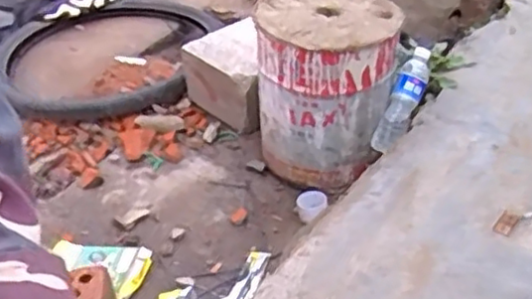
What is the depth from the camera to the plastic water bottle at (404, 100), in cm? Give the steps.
Edges: (425, 47), (382, 154)
Real size parallel to the image plane ~ 23.3 cm
Apparent size = sqrt((425 - 382)**2 + (154 - 47)**2) = 115 px
Focal length ~ 670 px
Depth = focal length * real size / apparent size = 670 * 23.3 / 115 = 135.7 cm
